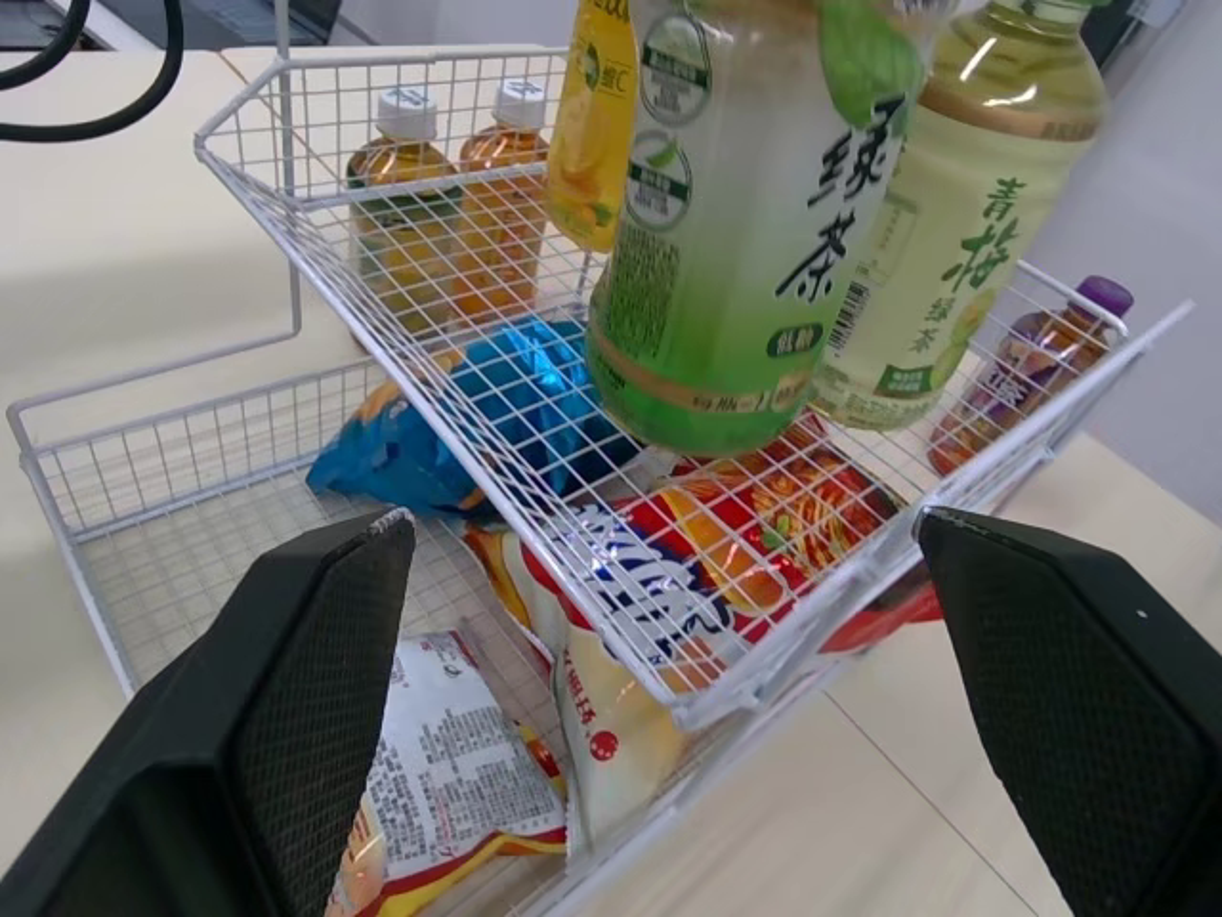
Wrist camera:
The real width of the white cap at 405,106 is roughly 2.7 cm.
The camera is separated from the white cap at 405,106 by 35.5 cm.
